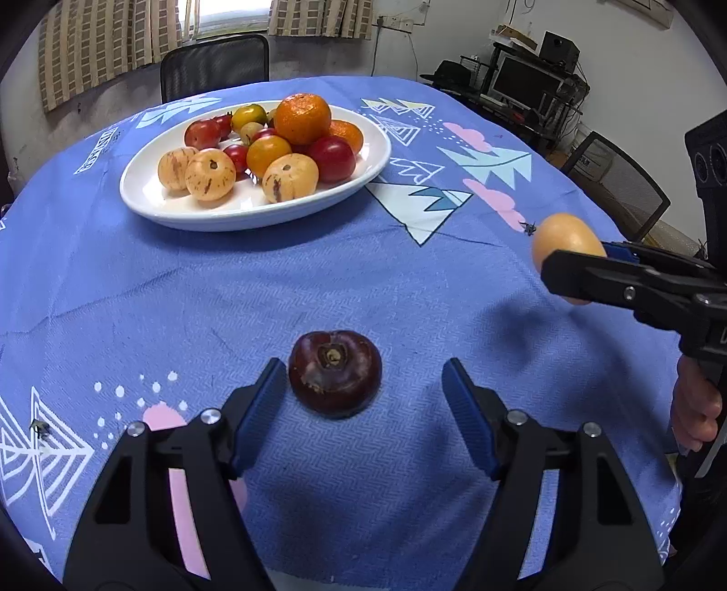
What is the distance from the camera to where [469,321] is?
0.163 meters

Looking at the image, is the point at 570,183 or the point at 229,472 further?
the point at 570,183

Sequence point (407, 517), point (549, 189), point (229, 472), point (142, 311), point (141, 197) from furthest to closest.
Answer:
point (549, 189)
point (141, 197)
point (142, 311)
point (407, 517)
point (229, 472)

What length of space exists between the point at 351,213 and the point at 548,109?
58.50 inches

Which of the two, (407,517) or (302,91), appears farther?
(302,91)

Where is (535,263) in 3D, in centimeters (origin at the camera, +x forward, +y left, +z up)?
(11.3, -8.1, 1.2)

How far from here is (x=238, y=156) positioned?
195 mm

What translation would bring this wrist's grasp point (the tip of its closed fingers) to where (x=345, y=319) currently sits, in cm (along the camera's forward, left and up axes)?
(2.0, 1.0, 1.8)

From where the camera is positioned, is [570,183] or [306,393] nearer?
[306,393]

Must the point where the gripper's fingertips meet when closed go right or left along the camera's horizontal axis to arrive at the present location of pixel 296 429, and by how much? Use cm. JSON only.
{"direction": "left", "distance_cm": 3.0}

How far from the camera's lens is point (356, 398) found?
4.36 inches

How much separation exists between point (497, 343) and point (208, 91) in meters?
1.163

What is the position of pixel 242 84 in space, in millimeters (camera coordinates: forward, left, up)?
(780, 460, 775)

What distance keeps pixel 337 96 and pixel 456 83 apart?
1.195 meters

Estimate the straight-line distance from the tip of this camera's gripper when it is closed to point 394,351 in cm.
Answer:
2.2

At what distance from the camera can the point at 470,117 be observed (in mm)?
413

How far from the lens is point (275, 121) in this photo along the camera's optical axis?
18.8cm

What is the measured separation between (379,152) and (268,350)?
19.0cm

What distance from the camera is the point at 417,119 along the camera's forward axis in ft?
1.257

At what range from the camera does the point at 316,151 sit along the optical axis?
7.61 inches

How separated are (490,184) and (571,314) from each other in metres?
0.177

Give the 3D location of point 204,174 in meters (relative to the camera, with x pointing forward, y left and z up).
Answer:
(0.165, 0.114, 0.082)

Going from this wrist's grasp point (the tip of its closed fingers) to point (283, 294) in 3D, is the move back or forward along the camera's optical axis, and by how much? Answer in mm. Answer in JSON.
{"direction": "forward", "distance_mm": 23}

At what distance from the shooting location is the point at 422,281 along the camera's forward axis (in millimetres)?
176

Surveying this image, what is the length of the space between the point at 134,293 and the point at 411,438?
185 mm

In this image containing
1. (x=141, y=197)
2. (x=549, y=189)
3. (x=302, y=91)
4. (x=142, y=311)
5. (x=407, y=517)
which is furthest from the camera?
(x=302, y=91)

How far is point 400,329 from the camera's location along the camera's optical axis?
153 millimetres
